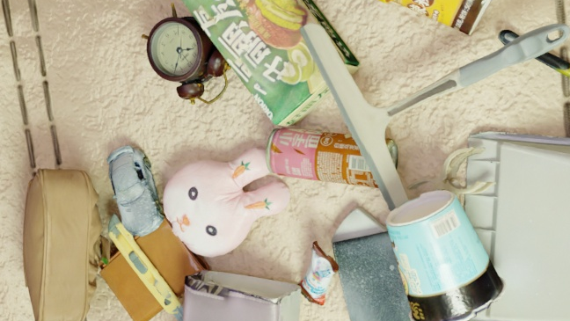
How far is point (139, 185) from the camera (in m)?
1.015
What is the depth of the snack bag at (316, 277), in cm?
97.0
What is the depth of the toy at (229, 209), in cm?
100.3
